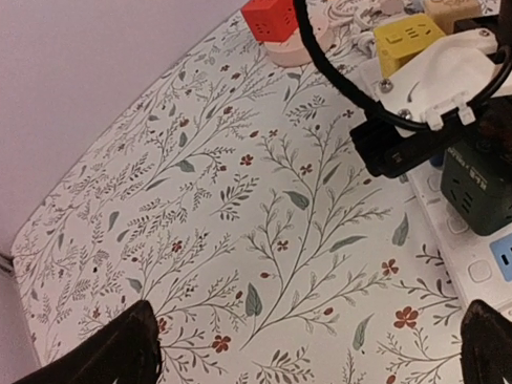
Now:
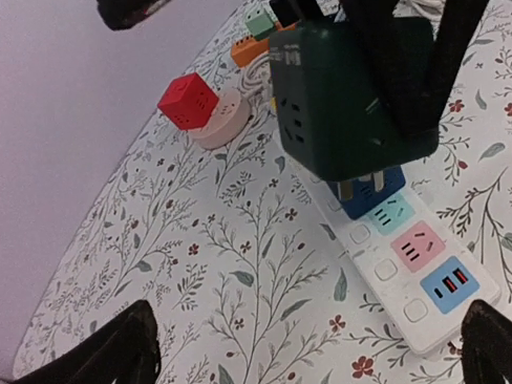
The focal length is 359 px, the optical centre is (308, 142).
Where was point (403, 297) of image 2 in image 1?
[470, 255]
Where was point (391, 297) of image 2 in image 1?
[459, 252]
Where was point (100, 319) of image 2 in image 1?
[123, 211]
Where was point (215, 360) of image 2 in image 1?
[246, 278]
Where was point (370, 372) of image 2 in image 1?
[413, 325]
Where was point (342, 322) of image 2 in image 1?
[395, 267]
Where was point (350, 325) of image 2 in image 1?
[403, 272]
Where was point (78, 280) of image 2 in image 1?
[107, 167]
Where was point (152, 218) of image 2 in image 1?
[205, 121]
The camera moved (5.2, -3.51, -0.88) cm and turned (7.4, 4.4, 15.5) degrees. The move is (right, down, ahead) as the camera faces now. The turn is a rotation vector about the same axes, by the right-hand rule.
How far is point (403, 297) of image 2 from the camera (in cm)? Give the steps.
Match in image 1: (470, 255)
Lens distortion: too large to triangulate
Depth by eye: about 24.3 cm
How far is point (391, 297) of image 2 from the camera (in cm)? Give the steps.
Match in image 1: (459, 252)
Lens distortion: too large to triangulate
Depth by eye: about 24.7 cm
